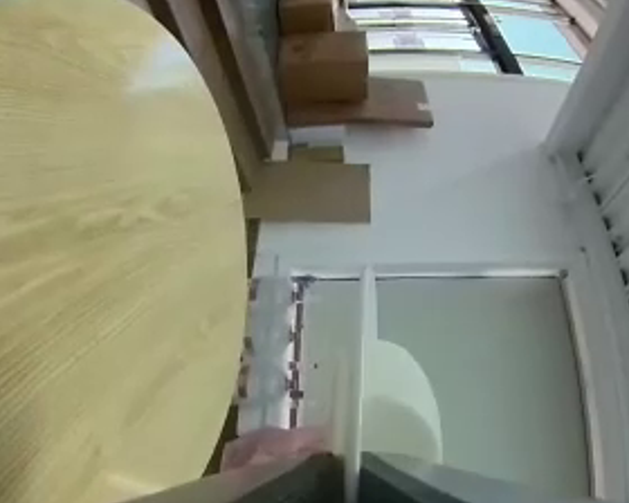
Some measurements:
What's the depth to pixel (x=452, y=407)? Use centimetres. Depth: 193.5 centimetres.
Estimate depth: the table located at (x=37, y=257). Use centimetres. The table located at (x=37, y=257) sits about 20.5 centimetres away.
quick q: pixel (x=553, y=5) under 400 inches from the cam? Yes
